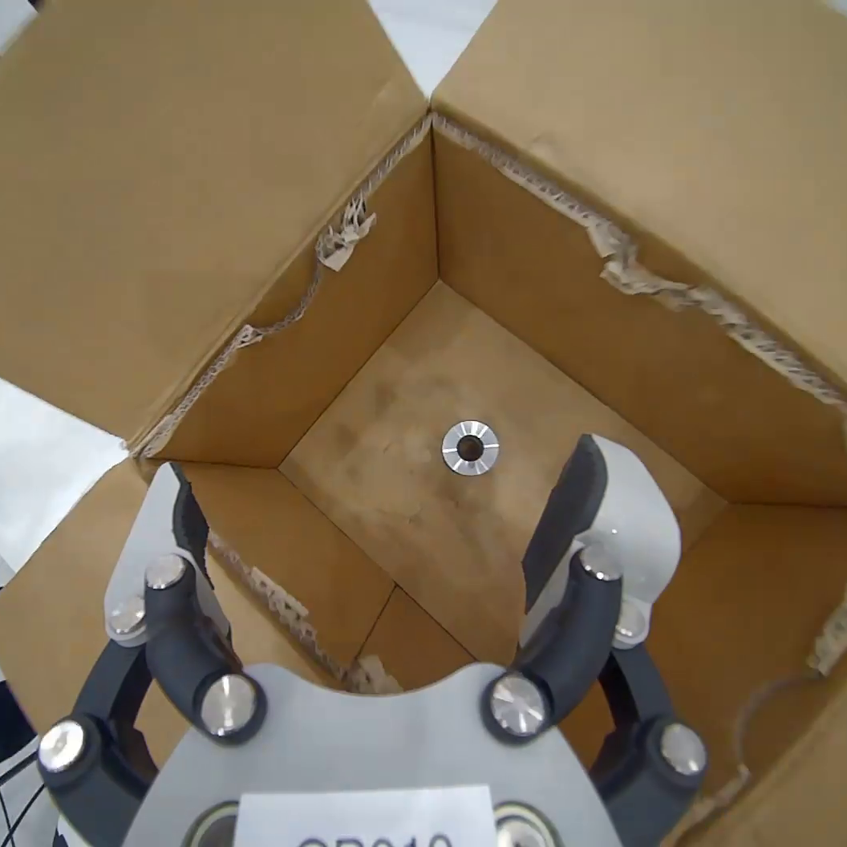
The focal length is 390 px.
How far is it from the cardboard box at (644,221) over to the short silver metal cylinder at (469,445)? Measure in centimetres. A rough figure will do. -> Approx. 19 centimetres.
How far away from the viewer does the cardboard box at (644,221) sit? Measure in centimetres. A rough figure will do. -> Approx. 16 centimetres.
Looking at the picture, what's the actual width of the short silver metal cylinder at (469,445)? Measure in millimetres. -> Approx. 46 millimetres.
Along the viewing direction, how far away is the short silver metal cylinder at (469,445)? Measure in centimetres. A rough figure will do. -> Approx. 32 centimetres.
